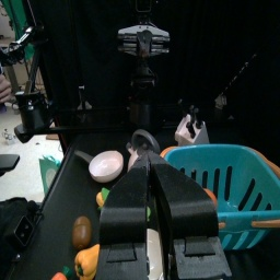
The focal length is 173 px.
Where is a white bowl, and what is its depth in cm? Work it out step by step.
Position in the image: (107, 166)
Edges: (90, 174), (122, 158)
Size in pixels = sqrt((122 - 90)^2 + (174 - 158)^2) = 36 px
Real size: about 11.5 cm
Distance from the camera = focal length * real size / size in pixels = 173 * 11.5 / 36 = 55.3 cm
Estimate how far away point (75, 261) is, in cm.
39.3
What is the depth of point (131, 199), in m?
0.081
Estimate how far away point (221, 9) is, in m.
0.787
